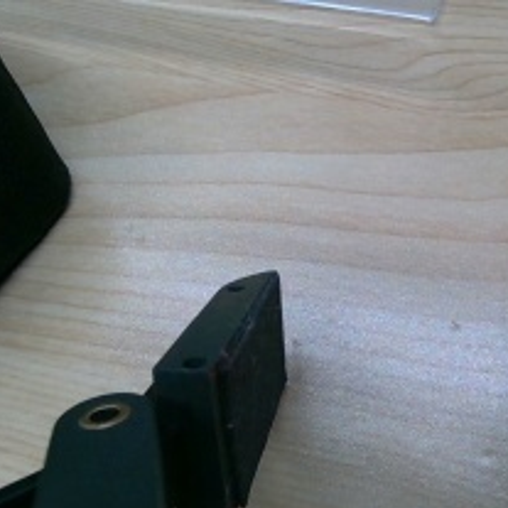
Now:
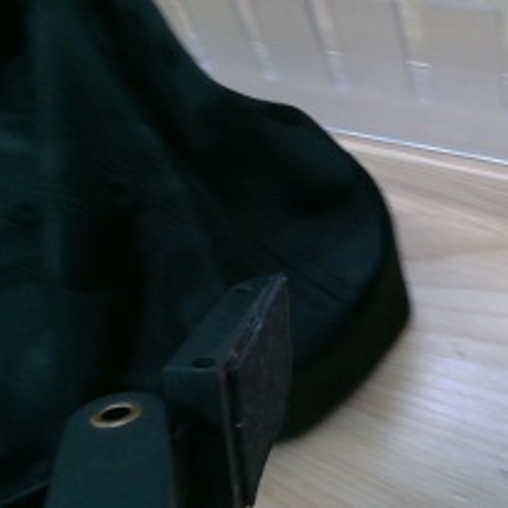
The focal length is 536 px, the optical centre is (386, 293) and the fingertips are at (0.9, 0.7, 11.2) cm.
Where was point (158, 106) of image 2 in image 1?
out of view
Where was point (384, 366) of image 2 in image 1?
[24, 273]
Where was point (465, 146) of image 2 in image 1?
out of view
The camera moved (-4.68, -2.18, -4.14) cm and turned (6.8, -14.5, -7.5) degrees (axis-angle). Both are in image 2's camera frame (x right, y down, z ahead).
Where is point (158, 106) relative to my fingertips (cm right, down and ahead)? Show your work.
Match in image 1: out of view, so can't triangulate
Estimated depth ≈ 14.3 cm
Right of the camera ≈ -6.2 cm
Down from the camera ≈ -5.1 cm
Offset = (right, down, depth) - fingertips = (-6.2, -5.1, 14.3) - (0.9, 0.7, 11.2) = (-7.1, -5.8, 3.1) cm
If I closed now, would that point be between the fingertips? no
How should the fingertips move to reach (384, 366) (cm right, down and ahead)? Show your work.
Match in image 1: (24, 273)
Lens distortion: small
Corrected for the turn = (24, 273) rotated by (-6.8, 14.5, 7.5) degrees = (197, 302)
Parallax in x = 197 - 384 = -187 px
Pixels from centre = 197 - 386 = -189 px
Depth = (focal length * move right - pixels from centre * move ahead) / parallax = (536 * (-4.68) - (-189) * (-4.14)) / (-187) = (-2508.48 - 782.46) / (-187) = -3290.94 / (-187) = 17.6 cm
Right of the camera = (x - centre x) * depth / focal length = (384 - 386) * 17.6 / 536 = -0.1 cm
Down from the camera = (y - centre y) * depth / focal length = (366 - 293) * 17.6 / 536 = 2.4 cm
Offset = (right, down, depth) - fingertips = (-0.1, 2.4, 17.6) - (0.9, 0.7, 11.2) = (-1.0, 1.7, 6.4) cm
If I closed now, would that point be between the fingertips? no
